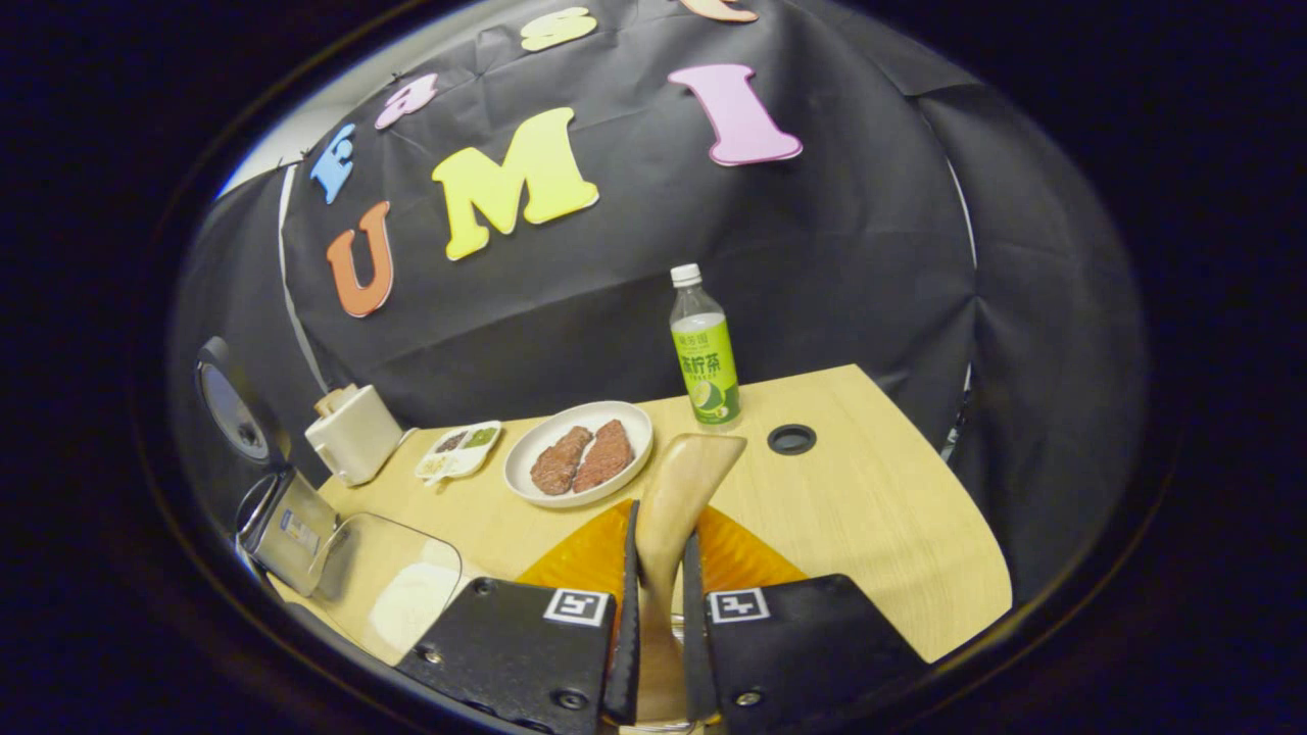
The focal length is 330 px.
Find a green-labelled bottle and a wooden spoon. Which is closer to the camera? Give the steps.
Green-labelled bottle: at (705, 352), depth ≈ 34.4 cm
Wooden spoon: at (687, 479), depth ≈ 10.9 cm
Comparison: 10.9 < 34.4
Answer: wooden spoon
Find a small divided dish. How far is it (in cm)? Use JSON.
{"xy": [460, 449], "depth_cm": 47.8}
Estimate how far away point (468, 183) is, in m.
0.492
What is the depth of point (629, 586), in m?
0.078
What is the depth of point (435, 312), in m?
0.606
